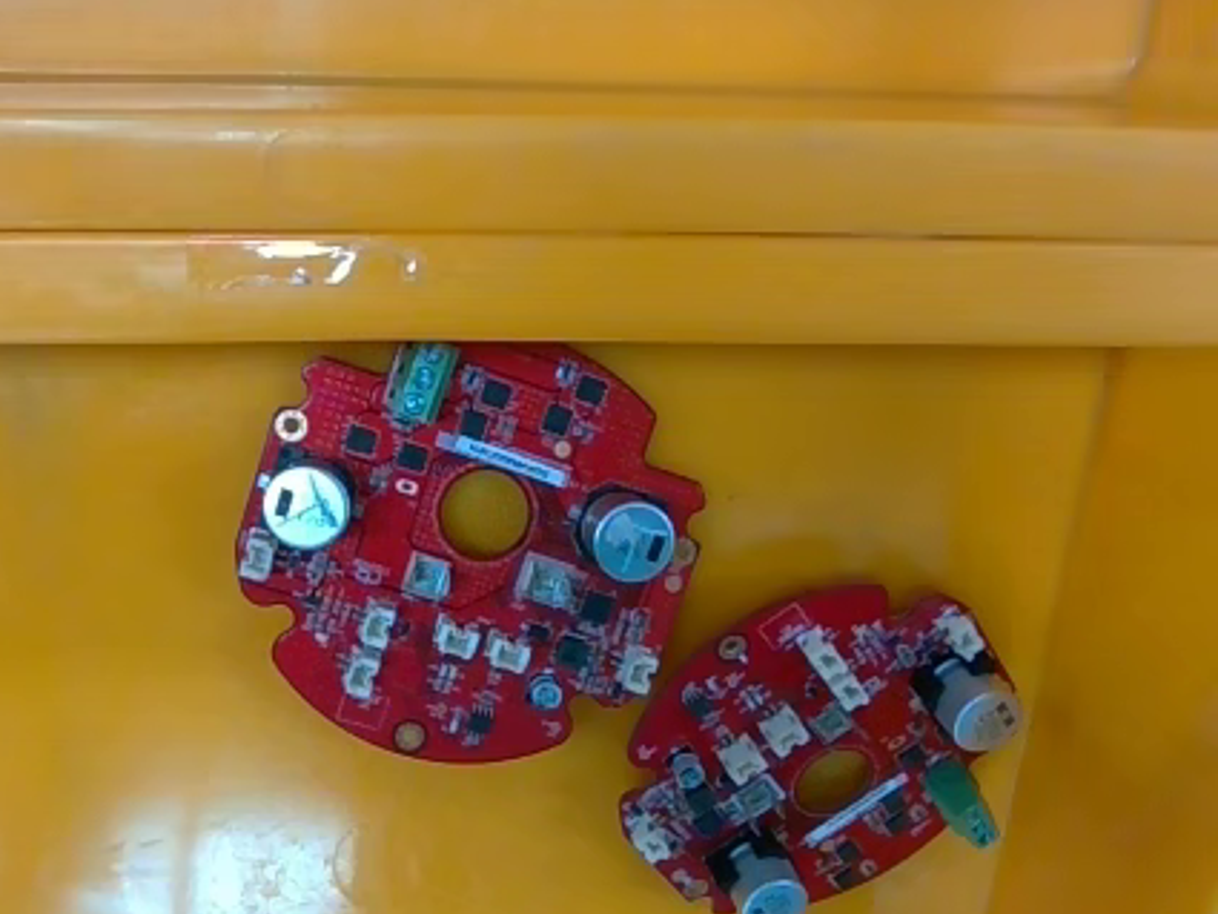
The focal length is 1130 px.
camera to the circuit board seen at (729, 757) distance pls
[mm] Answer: About 248 mm from the camera.
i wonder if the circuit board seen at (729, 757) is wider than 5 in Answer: Nope
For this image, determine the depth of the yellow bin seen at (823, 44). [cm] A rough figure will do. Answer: Its depth is about 21 cm.
